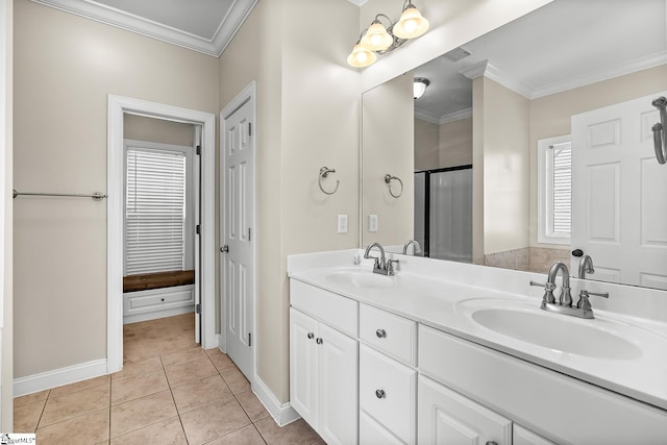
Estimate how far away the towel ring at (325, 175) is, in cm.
197.7
